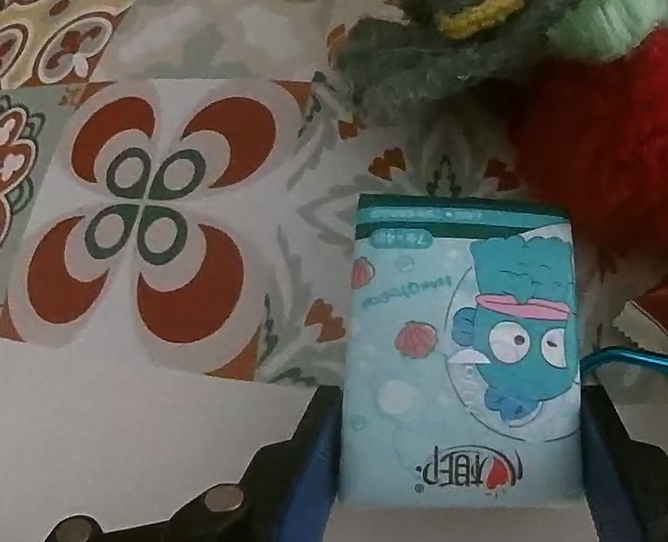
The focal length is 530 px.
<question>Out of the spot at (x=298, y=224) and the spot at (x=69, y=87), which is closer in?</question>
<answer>the spot at (x=298, y=224)</answer>
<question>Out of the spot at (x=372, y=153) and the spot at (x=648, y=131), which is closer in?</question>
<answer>the spot at (x=648, y=131)</answer>
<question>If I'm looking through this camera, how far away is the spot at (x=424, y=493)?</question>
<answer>9.7 cm</answer>
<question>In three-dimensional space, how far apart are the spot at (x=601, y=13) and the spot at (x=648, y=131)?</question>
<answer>2.9 cm</answer>
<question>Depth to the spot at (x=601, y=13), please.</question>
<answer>9.3 cm</answer>
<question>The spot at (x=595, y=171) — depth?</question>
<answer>11.1 cm</answer>
